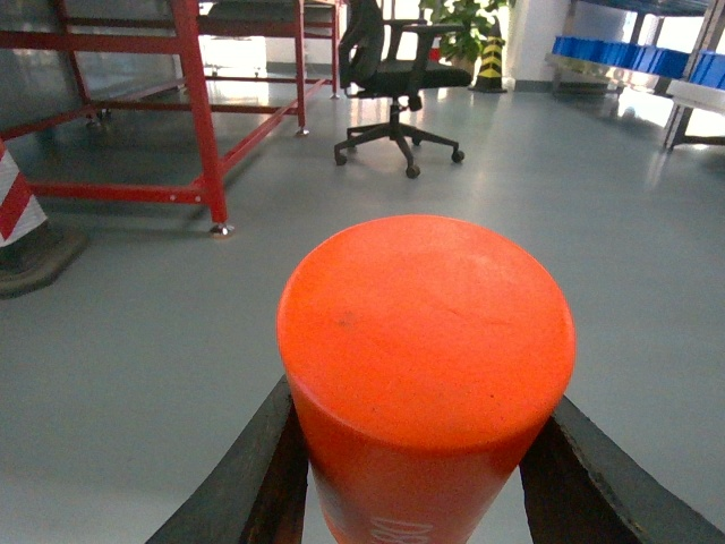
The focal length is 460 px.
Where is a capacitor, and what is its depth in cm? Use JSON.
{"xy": [426, 339], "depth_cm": 6.7}
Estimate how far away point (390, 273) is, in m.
0.074
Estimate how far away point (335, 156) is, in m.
2.191
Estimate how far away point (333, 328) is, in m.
0.067
